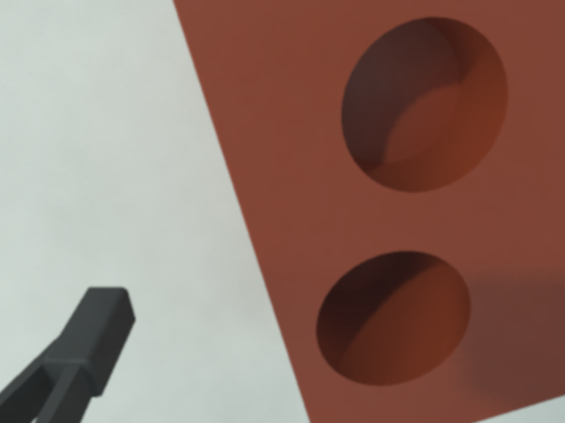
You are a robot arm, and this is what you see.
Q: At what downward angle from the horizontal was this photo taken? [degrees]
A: 67
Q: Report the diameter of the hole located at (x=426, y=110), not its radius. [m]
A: 0.038
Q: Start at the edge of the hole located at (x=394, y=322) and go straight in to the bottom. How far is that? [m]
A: 0.051
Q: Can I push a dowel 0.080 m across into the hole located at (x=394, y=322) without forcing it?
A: Nope.
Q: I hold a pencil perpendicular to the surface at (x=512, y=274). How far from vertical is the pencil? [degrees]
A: 0
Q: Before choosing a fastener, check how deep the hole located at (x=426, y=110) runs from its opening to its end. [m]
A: 0.025
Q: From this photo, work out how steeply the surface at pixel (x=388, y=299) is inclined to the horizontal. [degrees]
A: 90
